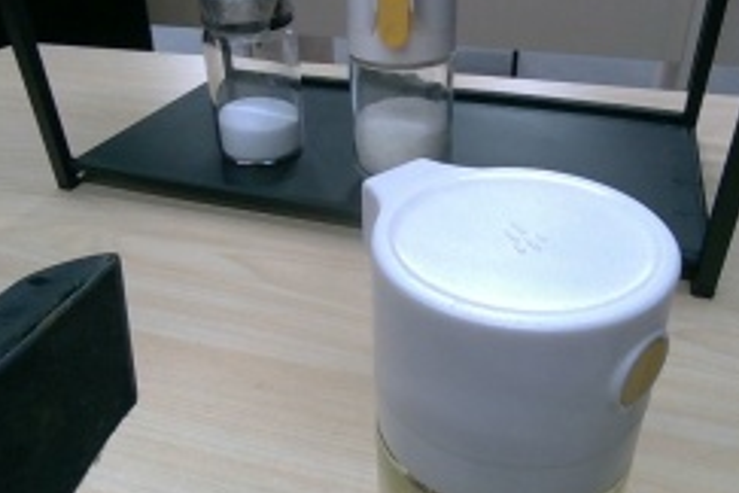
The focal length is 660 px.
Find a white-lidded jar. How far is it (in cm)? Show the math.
Pixel: (524, 260)
Edge pixels: (378, 377), (655, 377)
Apparent size = 655 − 378 = 277 px
Physical size ≈ 5.2 cm
Distance = focal length × physical size / apparent size = 660 × 5.2 / 277 = 12.4 cm
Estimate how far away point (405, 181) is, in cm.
15.0
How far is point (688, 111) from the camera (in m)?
0.468
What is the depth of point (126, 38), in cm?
142.7
